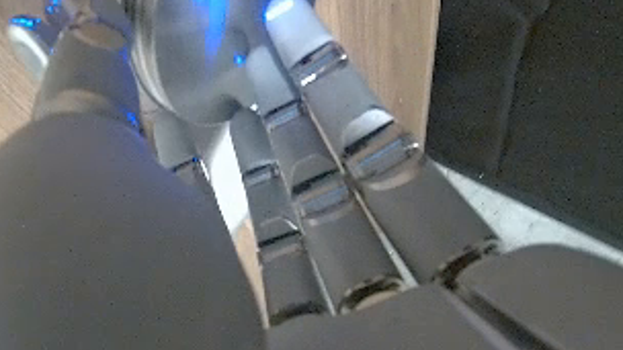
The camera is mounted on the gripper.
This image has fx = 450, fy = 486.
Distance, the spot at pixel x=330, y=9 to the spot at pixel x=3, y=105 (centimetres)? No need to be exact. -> ~24 cm
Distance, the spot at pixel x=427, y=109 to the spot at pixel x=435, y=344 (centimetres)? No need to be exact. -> ~56 cm
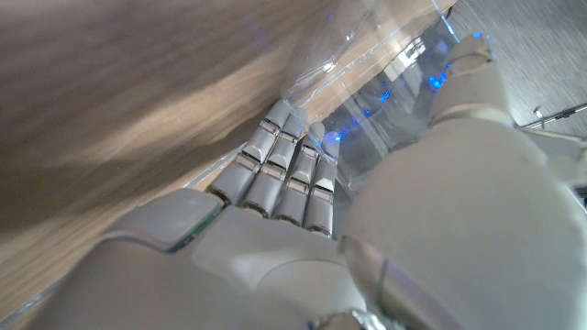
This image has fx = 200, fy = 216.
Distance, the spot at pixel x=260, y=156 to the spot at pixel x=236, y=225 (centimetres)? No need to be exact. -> ~4 cm
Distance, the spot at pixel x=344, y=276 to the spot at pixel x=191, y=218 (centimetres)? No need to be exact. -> ~5 cm
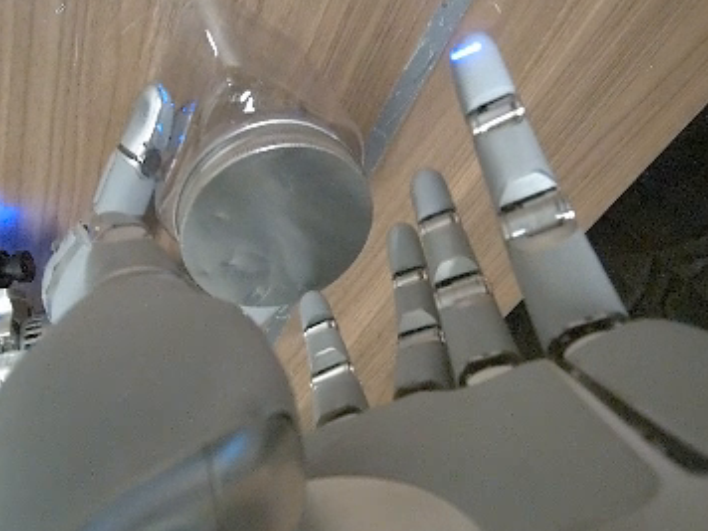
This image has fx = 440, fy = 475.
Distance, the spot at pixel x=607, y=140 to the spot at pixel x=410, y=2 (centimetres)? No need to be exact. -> ~20 cm
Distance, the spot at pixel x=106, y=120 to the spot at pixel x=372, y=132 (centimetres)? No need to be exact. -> ~16 cm
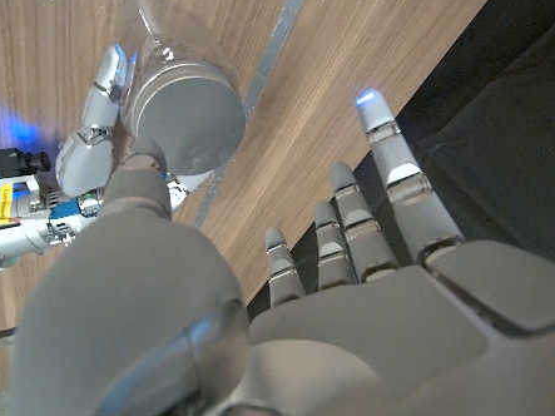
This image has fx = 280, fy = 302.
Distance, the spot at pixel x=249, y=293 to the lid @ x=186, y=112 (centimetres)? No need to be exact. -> ~52 cm
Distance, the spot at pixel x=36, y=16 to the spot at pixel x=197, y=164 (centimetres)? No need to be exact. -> ~17 cm
